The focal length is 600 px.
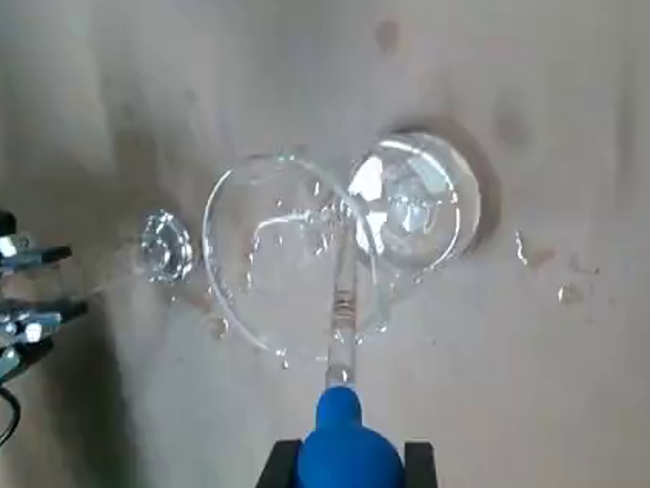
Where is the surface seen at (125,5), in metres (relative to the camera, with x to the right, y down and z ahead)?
(-0.138, -0.167, 0.438)

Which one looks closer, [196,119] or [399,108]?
[399,108]

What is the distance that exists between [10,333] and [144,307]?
0.131 meters

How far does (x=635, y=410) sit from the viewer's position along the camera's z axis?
0.300 metres

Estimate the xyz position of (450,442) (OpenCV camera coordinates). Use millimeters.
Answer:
(81, 128, 375)

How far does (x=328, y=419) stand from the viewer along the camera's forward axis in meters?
0.150

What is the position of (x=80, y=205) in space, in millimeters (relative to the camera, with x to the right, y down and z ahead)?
(-205, -32, 531)

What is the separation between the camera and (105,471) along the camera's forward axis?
0.632 m

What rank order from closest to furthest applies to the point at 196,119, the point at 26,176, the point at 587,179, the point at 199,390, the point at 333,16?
the point at 587,179, the point at 333,16, the point at 196,119, the point at 199,390, the point at 26,176

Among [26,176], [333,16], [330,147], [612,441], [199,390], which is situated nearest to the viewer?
[612,441]

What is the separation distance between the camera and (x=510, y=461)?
1.157ft

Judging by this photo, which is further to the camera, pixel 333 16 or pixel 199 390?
pixel 199 390

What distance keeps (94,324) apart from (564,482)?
42.6 cm

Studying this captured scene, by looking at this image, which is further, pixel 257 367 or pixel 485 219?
pixel 257 367

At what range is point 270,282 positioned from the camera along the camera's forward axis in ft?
1.406

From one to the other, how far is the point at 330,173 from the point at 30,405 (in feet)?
1.648

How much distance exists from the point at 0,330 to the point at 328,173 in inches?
9.02

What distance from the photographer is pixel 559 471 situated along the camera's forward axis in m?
0.335

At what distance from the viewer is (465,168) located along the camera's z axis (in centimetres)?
31.9

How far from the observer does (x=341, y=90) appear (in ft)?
1.163

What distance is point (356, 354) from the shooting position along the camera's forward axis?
400mm

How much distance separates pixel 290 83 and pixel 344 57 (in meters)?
0.043

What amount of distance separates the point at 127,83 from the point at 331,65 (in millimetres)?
182
